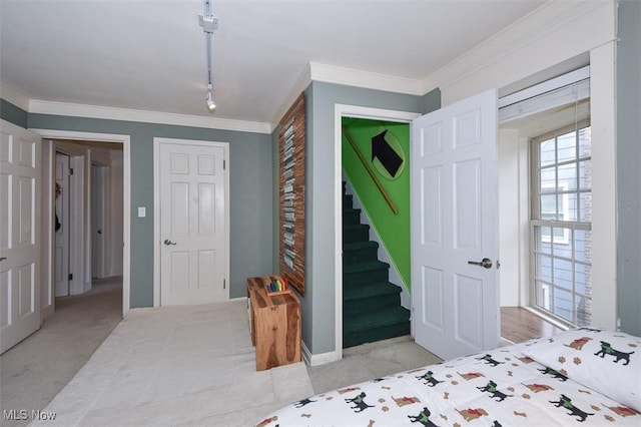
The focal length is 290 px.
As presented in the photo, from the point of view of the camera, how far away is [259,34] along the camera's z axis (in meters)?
1.90

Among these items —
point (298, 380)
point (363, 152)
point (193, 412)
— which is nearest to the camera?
point (193, 412)

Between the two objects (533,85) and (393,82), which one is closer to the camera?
(533,85)

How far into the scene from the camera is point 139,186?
3.44 metres

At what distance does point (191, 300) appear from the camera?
143 inches

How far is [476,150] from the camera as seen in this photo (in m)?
2.00

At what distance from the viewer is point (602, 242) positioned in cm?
142

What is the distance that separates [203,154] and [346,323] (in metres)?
2.69

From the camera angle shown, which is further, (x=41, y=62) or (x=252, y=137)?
(x=252, y=137)

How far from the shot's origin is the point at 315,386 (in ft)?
6.66

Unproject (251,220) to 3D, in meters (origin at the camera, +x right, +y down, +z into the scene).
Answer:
(-0.94, 0.09, 3.91)

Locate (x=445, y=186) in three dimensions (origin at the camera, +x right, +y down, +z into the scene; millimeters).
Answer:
(979, -208, 2246)

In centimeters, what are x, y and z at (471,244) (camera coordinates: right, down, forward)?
(109, 22, 206)

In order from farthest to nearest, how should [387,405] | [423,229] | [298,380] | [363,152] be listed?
[363,152] > [423,229] > [298,380] > [387,405]

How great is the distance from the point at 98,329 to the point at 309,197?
2686 millimetres

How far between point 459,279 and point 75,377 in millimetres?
2933

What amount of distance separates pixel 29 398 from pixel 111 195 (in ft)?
14.7

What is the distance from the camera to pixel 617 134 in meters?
1.37

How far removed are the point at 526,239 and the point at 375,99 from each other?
2348 mm

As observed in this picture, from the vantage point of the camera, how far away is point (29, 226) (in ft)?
9.28

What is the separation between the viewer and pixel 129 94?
9.45ft

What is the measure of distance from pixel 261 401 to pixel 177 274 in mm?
2272

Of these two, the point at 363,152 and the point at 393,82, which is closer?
the point at 393,82
